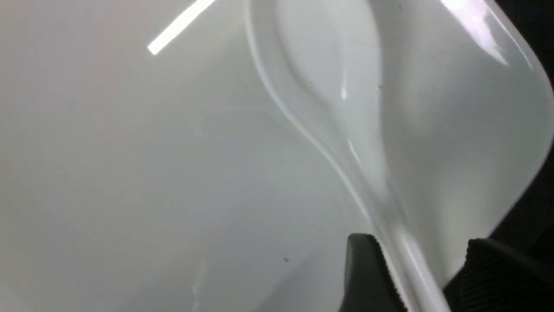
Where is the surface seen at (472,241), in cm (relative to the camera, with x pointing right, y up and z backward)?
(5.5, -2.3, -11.1)

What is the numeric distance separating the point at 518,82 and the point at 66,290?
174 mm

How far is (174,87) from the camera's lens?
0.444 ft

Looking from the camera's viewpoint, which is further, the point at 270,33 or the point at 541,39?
the point at 541,39

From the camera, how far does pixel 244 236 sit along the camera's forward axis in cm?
14.3

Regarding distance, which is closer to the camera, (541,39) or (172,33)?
(172,33)

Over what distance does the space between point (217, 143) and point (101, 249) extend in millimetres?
54

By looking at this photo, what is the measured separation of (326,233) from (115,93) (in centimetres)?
8.9

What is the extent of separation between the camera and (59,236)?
0.433 feet

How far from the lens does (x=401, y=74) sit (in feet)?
0.46

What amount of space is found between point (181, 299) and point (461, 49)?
0.439ft

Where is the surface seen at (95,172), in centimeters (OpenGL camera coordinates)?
(-6.2, -0.4, -13.3)

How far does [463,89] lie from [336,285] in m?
0.09

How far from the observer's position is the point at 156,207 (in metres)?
0.14

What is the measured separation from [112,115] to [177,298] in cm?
6.8

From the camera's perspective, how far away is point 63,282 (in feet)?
0.44

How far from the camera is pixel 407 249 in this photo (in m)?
0.14

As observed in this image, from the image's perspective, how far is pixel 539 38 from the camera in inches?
6.07

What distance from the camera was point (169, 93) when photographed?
0.443 feet

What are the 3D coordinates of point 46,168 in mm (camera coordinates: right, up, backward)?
(-77, -3, -130)
